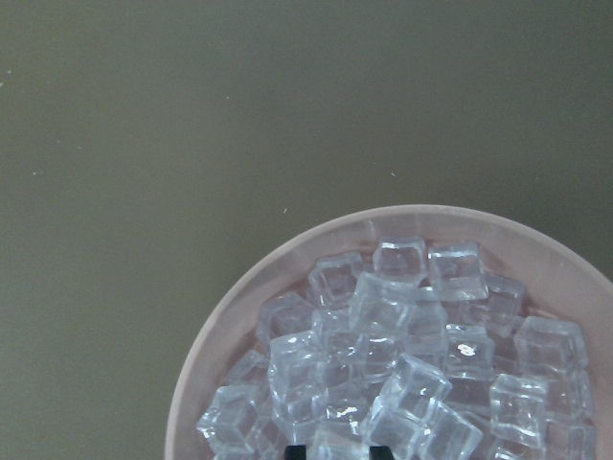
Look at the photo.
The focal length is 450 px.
What is the distance between the camera and pixel (12, 187)?
Answer: Around 28.3 cm
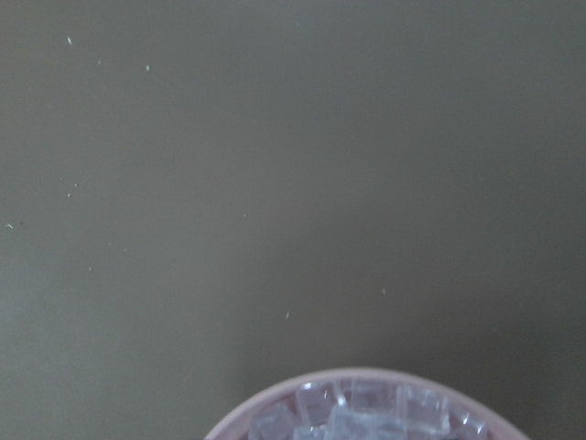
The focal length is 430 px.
What is the distance between the camera and pixel (324, 193)?
Answer: Around 30.7 cm
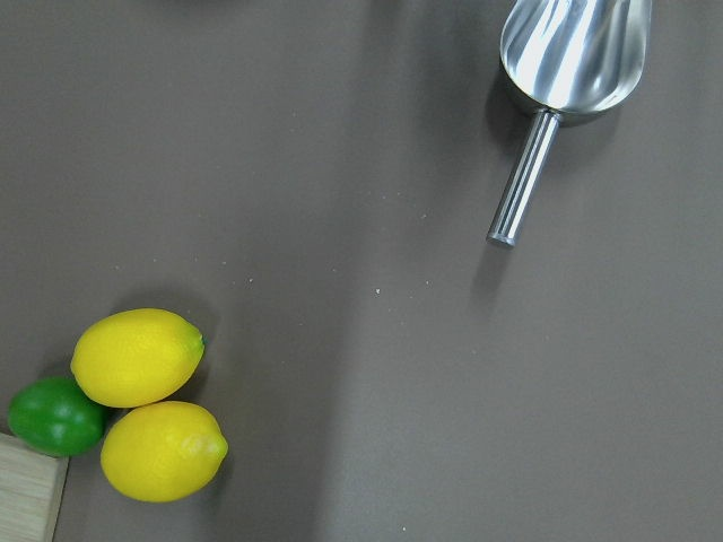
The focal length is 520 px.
What is the distance between the camera and pixel (75, 38)?
Answer: Around 41.8 cm
